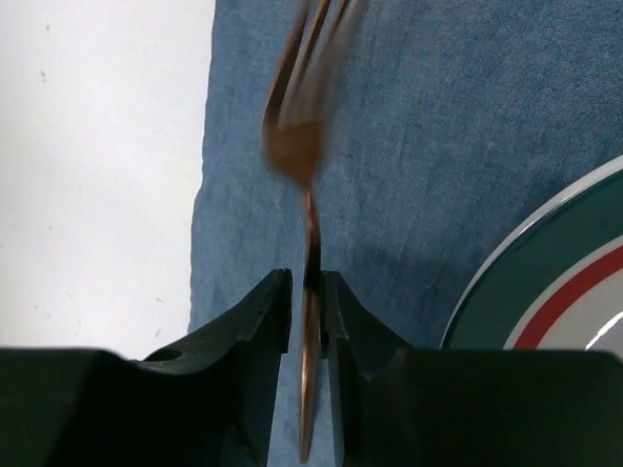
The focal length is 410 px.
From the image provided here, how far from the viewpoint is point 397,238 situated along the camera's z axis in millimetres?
151

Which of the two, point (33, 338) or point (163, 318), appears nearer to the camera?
point (163, 318)

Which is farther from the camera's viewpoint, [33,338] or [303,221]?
[33,338]

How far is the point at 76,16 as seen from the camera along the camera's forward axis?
0.251 m

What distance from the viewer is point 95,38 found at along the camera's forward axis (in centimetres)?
24.4

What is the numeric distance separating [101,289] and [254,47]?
0.222 metres

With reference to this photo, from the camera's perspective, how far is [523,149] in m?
0.120

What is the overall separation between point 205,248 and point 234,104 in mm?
74

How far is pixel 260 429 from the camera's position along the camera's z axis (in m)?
0.087

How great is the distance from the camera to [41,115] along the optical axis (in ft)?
1.001

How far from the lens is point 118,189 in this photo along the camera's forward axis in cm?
26.5

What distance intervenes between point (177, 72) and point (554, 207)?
0.600 feet

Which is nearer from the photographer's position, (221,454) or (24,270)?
(221,454)

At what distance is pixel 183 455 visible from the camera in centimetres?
5.0

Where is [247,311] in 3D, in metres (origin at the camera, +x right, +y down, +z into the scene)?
(-0.016, 0.019, 0.103)

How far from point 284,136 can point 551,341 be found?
0.394 ft

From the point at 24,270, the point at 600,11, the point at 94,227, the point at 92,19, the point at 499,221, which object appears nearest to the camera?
the point at 600,11

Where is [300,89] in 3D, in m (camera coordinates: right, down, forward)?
(-0.004, -0.056, 0.161)

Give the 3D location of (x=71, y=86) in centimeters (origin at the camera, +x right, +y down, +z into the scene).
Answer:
(-15.9, -9.7, 27.2)

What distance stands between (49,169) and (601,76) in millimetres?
347

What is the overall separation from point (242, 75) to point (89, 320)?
0.251 metres

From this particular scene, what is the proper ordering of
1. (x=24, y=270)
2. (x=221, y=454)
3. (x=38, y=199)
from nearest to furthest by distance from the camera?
1. (x=221, y=454)
2. (x=38, y=199)
3. (x=24, y=270)

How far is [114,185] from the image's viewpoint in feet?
0.874
